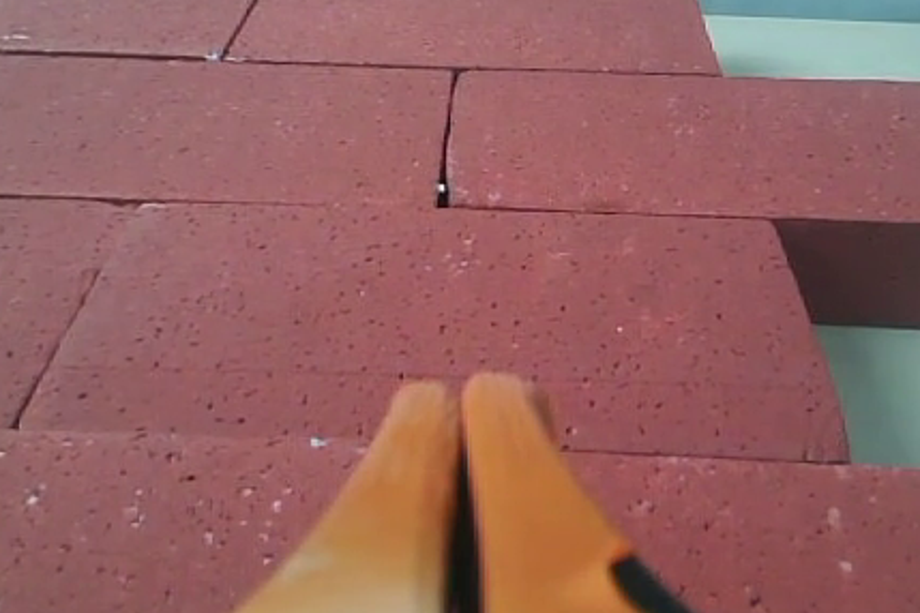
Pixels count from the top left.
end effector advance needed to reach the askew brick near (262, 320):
20 centimetres
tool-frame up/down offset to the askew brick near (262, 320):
down 9 centimetres
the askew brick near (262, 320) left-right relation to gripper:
left
